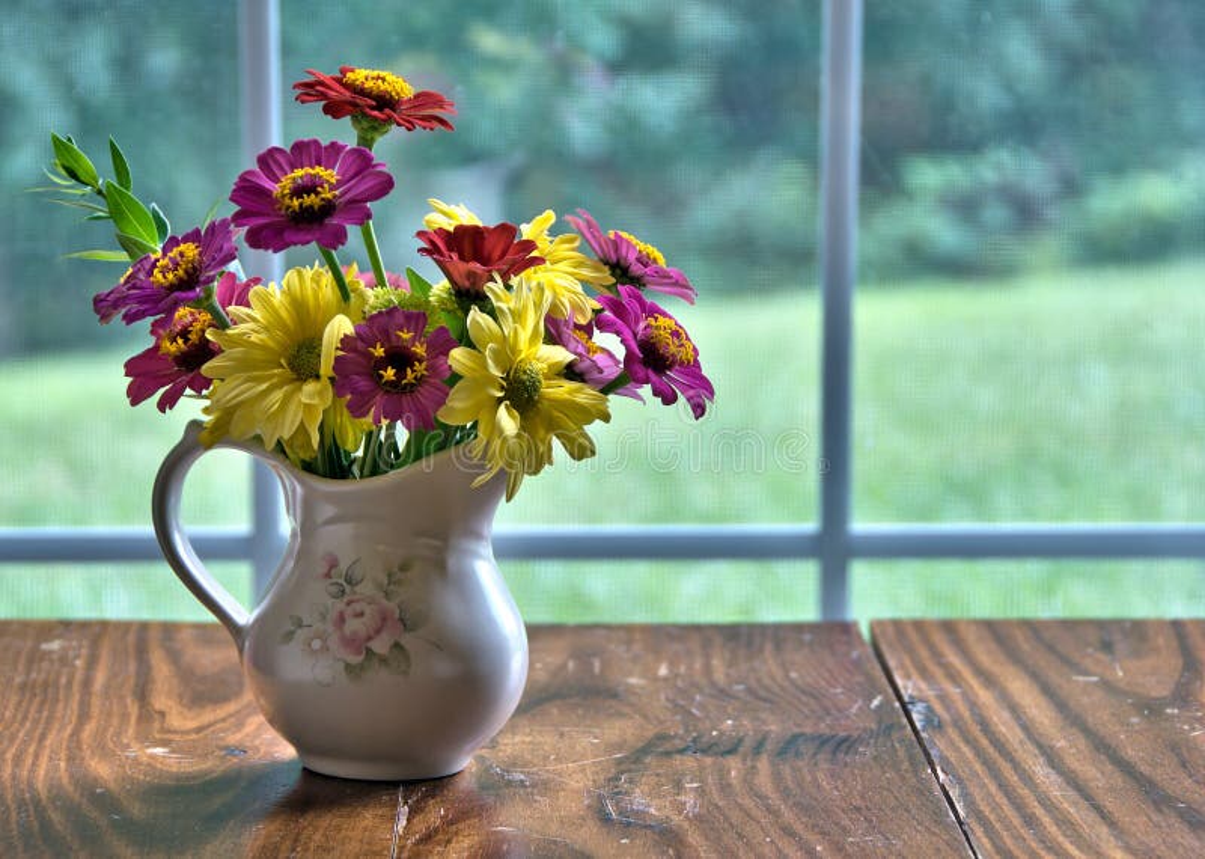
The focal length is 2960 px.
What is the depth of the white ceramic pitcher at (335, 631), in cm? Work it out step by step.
Opposite edges: (151, 493), (505, 493)
True size ≈ 15.8 cm
Apparent size = 505 − 151 = 354 px
Depth = focal length × true size / apparent size = 2960 × 15.8 / 354 = 132.1 cm
